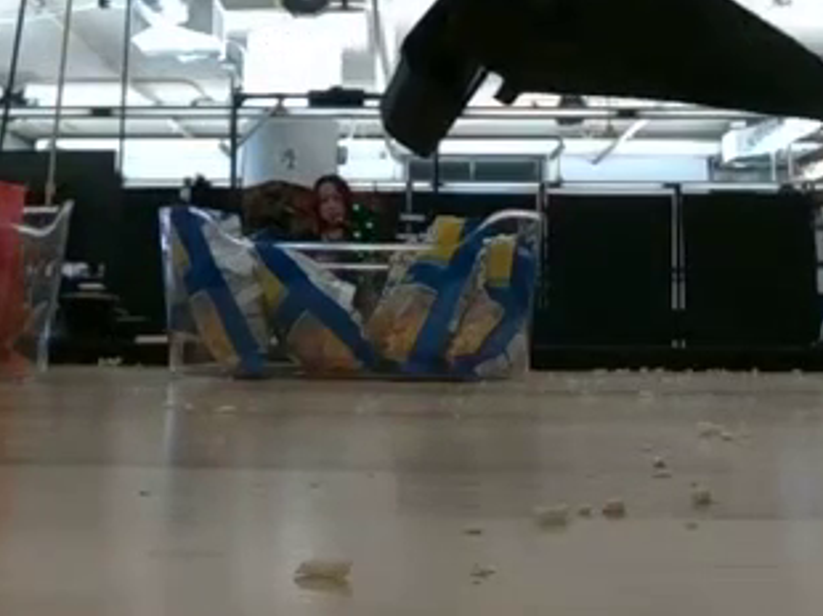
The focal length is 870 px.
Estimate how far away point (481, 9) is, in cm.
20.6
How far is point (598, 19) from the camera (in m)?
0.198
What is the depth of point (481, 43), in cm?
21.5
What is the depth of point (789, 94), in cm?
19.6
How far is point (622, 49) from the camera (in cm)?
19.4
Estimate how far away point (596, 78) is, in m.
0.201
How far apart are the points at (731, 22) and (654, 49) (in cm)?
2.3
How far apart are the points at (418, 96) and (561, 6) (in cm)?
4.6
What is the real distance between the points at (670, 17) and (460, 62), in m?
0.066
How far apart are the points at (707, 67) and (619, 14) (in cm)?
2.3
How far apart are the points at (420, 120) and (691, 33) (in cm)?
7.2
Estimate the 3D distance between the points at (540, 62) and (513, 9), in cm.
1.4
